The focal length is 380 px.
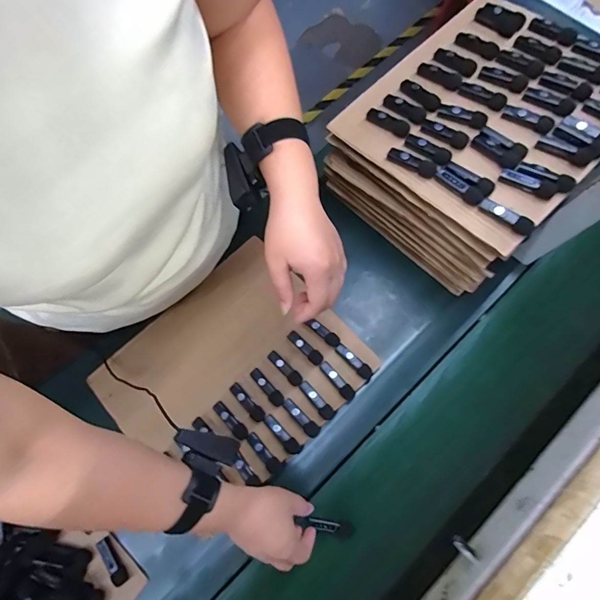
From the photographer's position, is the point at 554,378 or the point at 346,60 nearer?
the point at 554,378

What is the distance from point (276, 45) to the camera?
37.9cm

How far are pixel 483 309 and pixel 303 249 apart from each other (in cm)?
38.3

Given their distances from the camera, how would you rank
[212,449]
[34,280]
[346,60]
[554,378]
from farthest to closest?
[346,60] > [554,378] > [212,449] > [34,280]

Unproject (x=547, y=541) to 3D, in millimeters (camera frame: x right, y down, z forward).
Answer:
(90, 88, 140)

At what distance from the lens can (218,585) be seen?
1.786ft

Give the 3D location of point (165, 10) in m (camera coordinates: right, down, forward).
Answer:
(-0.078, -0.168, 0.222)

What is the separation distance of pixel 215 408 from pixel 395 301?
0.330 m

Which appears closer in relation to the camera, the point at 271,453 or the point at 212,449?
the point at 212,449

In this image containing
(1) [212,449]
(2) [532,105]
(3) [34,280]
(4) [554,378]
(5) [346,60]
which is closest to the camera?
(3) [34,280]

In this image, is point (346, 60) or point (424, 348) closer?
point (424, 348)

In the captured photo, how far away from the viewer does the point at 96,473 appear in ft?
1.070

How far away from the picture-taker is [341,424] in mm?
595

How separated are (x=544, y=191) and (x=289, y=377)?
16.18 inches

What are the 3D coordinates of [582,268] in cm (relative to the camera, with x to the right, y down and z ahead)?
(46.9, -5.2, 63.5)

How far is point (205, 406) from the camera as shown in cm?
55.6

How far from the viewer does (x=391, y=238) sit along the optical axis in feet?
2.103

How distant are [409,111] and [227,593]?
0.715 meters

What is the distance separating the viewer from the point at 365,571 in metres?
0.502

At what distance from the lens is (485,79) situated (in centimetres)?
53.0

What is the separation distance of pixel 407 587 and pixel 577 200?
1.727ft

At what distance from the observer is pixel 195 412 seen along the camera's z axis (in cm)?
55.1

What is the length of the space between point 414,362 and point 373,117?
1.194ft
